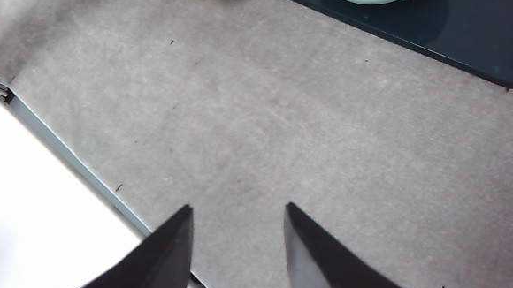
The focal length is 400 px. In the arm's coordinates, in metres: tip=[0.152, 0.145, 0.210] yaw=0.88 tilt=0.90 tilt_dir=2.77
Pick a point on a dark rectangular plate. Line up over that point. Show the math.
Dark rectangular plate: at (456, 21)
Going straight down, the gripper lands at: (336, 277)
Gap right in the picture ≈ 0.116 m
Gap up in the picture ≈ 0.189 m
Picture right, in the arm's axes = (cos(yaw), sin(yaw)) = (cos(0.88), sin(0.88)) = (0.637, 0.771)
Picture up, in the arm's axes = (-sin(yaw), cos(yaw)) = (-0.771, 0.637)
Move = gap right × picture right + gap up × picture up = 0.116 × (0.637, 0.771) + 0.189 × (-0.771, 0.637) = (-0.072, 0.210) m
Target = tip + move = (0.152, 0.145) + (-0.072, 0.210) = (0.080, 0.355) m
Length of the move = √((-0.072)² + 0.210²) = 0.222 m
Lined up before the move (within 0.02 m)? 0.222 ≥ 0.02, so no
